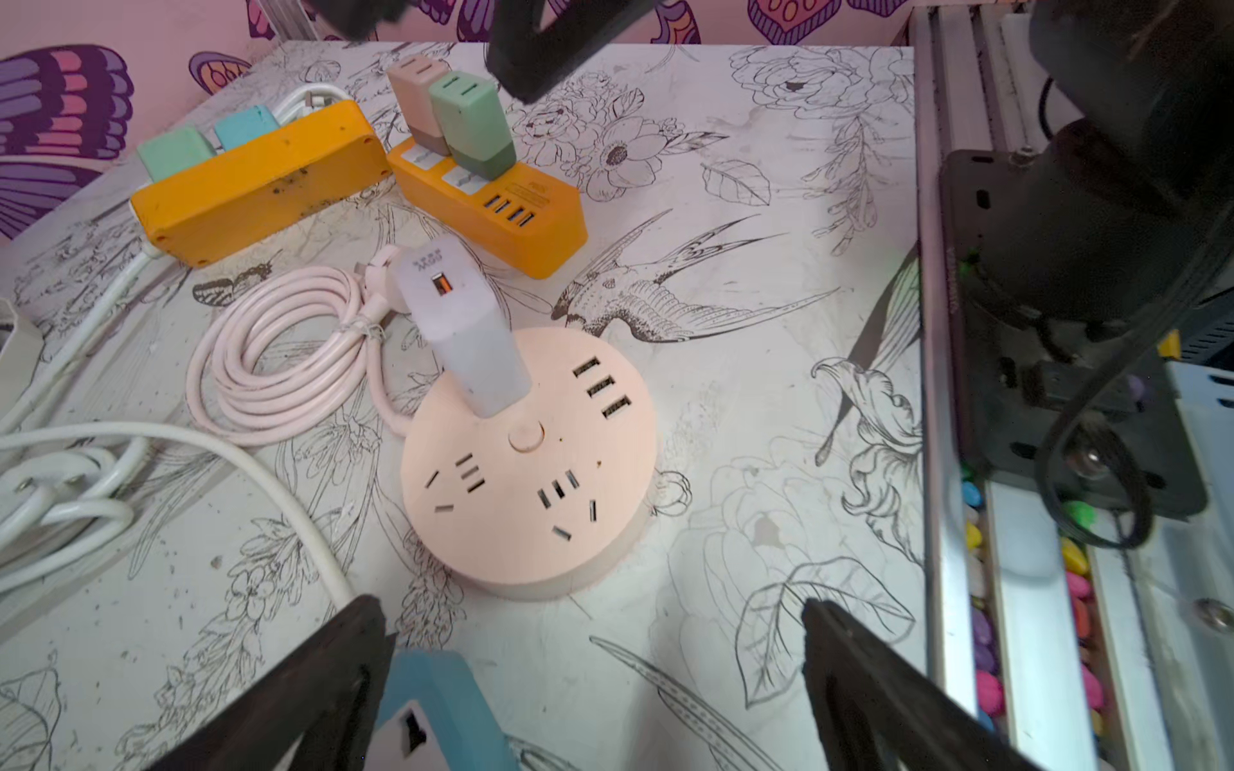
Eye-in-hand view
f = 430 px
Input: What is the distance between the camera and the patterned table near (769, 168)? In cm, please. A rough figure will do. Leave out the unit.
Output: 29
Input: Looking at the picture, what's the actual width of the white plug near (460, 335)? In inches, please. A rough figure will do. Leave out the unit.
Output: 1
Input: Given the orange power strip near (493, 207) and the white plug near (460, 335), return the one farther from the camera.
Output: orange power strip
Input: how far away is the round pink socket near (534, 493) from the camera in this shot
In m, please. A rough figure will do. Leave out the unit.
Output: 0.16
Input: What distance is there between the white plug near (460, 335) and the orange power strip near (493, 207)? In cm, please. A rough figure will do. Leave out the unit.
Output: 14
